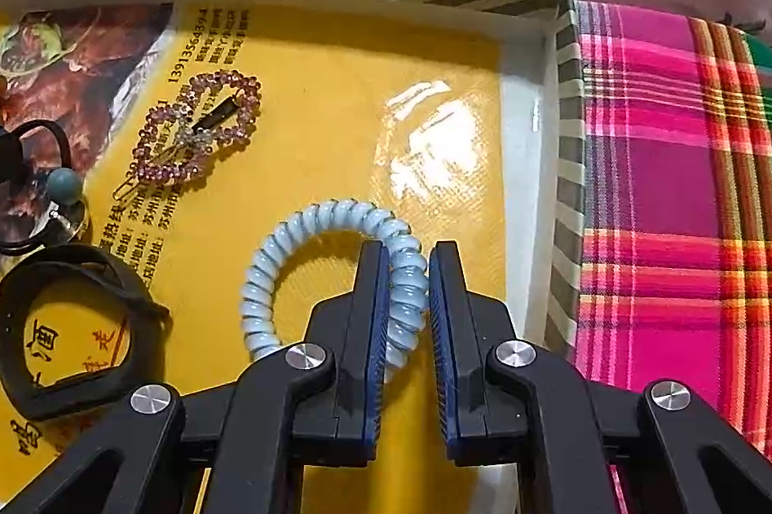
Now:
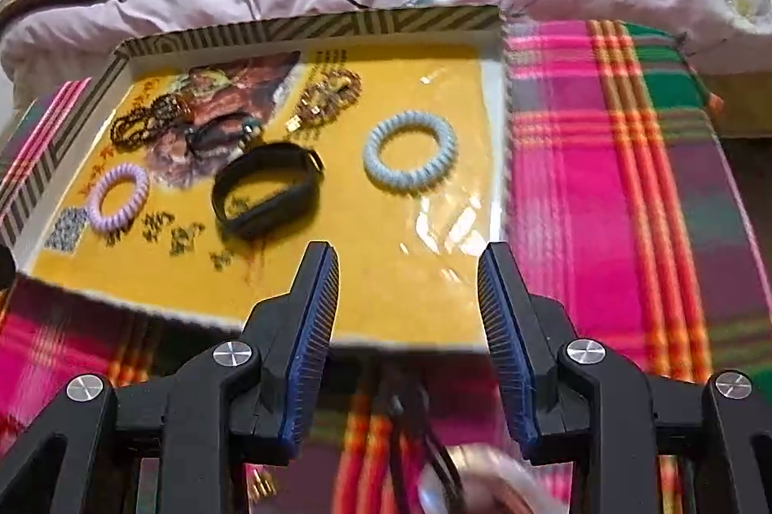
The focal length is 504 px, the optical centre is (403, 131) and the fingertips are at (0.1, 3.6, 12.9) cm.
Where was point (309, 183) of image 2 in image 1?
[142, 346]
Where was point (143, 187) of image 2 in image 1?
out of view
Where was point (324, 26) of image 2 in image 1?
out of view
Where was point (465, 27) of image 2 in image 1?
[478, 6]
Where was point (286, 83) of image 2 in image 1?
[138, 72]
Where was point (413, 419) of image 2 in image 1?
out of view
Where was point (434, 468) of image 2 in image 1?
out of view
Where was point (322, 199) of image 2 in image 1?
[168, 367]
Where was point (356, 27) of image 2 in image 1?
out of view
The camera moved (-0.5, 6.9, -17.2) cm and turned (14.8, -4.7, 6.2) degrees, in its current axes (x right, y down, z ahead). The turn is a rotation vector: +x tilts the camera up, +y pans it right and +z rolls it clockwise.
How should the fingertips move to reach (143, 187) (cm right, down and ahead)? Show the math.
Same point in image 1: out of view, so can't triangulate
Estimated depth ≈ 29.8 cm
Right of the camera ≈ -17.1 cm
Down from the camera ≈ 3.7 cm
Offset = (right, down, depth) − fingertips = (-17.1, 3.7, 29.8) − (0.1, 3.6, 12.9) = (-17.2, 0.1, 16.9) cm
Between the fingers? no
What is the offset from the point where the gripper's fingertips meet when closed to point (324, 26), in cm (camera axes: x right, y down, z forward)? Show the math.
Same point in image 1: out of view, so can't triangulate
Estimated depth ≈ 36.0 cm
Right of the camera ≈ -5.8 cm
Down from the camera ≈ -7.7 cm
Offset = (right, down, depth) − fingertips = (-5.8, -7.7, 36.0) − (0.1, 3.6, 12.9) = (-5.9, -11.3, 23.1) cm
Between the fingers? no
